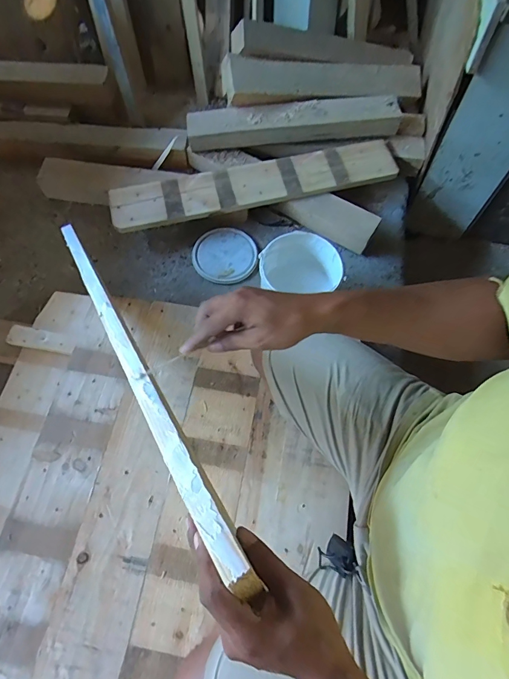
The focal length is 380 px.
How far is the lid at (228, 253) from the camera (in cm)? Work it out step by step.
Edge pixels: (191, 256), (258, 256)
Actual size ≈ 18.5 cm
Apparent size = 258 - 191 = 67 px
Depth = focal length * actual size / apparent size = 380 * 18.5 / 67 = 104.9 cm
